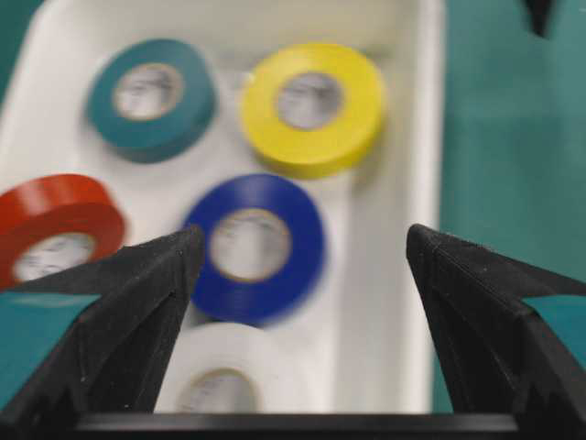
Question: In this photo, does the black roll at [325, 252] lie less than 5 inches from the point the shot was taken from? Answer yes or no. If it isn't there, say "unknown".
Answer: unknown

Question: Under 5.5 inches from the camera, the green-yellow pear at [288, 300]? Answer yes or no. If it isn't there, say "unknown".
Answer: unknown

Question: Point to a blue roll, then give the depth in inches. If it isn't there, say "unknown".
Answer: [256, 247], 11.4 inches

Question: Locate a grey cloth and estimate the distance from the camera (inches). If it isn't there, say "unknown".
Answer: unknown

